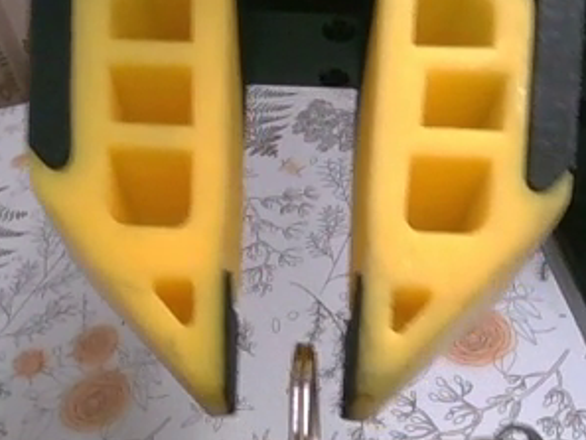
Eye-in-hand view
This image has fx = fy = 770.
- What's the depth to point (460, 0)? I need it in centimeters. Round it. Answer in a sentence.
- That's 10 centimeters.
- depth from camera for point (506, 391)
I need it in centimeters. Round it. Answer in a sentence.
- I'd estimate 37 centimeters.
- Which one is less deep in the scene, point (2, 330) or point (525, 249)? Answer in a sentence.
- Pretty sure it's point (525, 249).
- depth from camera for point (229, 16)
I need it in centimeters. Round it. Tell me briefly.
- Roughly 10 centimeters from the viewpoint.
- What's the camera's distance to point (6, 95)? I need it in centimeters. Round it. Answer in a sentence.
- Point (6, 95) sits about 74 centimeters away.
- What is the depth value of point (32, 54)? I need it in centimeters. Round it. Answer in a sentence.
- Its depth is about 10 centimeters.
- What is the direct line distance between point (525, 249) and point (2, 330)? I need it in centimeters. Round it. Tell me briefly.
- Looks like 42 centimeters.
